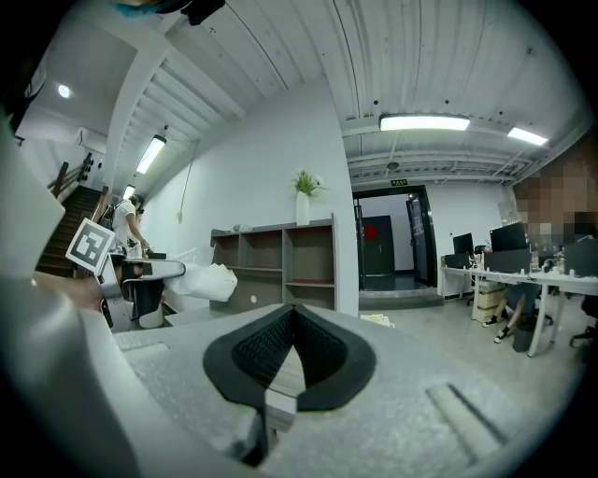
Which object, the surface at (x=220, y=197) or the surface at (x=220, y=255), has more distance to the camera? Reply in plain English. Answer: For the surface at (x=220, y=197) versus the surface at (x=220, y=255), the deeper object is the surface at (x=220, y=197).
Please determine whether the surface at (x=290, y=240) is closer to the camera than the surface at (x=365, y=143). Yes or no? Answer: yes
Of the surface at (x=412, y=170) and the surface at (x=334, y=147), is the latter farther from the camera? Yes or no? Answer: no
